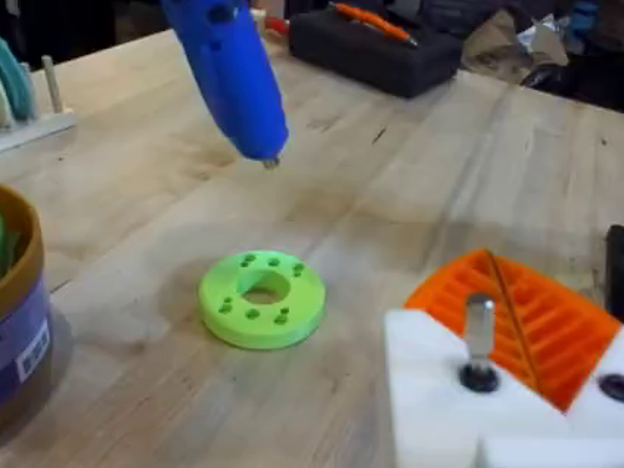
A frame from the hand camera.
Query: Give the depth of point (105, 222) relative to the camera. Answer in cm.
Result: approximately 47.0 centimeters
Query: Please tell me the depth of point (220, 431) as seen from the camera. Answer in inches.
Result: approximately 12.4 inches
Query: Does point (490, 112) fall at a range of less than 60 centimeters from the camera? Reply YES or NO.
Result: NO
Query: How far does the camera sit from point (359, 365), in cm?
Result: approximately 36.4 centimeters
